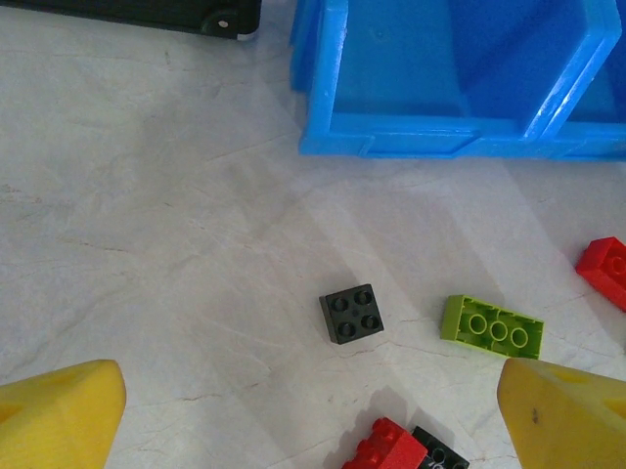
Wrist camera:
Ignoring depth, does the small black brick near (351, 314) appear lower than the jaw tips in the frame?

no

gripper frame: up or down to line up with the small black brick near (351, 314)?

down

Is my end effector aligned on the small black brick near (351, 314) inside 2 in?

no

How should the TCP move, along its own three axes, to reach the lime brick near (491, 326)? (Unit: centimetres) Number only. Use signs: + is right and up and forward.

[+12.3, -9.4, +13.5]

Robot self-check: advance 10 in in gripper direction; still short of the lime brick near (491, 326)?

no

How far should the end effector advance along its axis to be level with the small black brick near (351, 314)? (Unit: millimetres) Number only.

128

